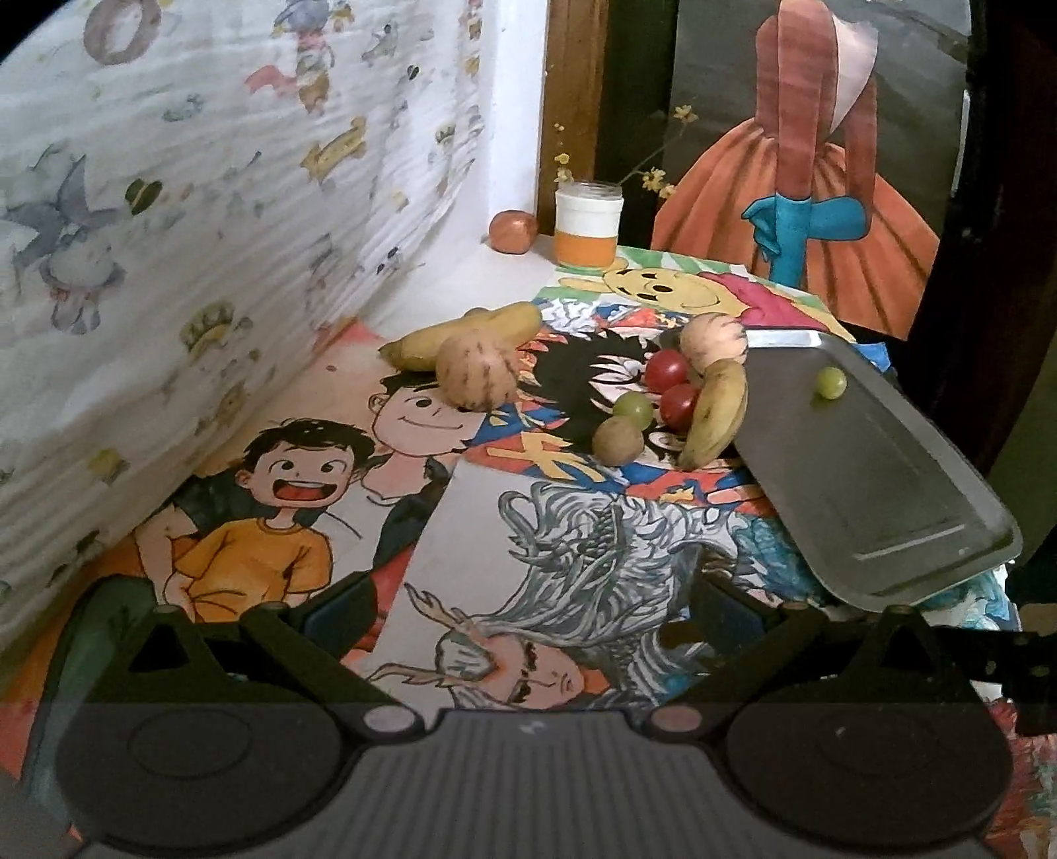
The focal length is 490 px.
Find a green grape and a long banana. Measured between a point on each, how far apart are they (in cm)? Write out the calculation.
Green grape: at (633, 404), depth ≈ 28.8 cm
Long banana: at (721, 407), depth ≈ 26.3 cm
Gap across the image ≈ 4.7 cm
Depth gap = 28.8 − 26.3 = 2.5 cm
Total distance = √(gap across the image² + depth gap²) = √(4.7² + 2.5²) = 5.3 cm
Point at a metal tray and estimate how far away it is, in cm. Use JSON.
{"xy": [878, 502], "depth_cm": 25.5}
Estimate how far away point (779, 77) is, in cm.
57.4
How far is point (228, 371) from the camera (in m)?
0.207
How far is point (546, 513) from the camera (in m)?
0.235
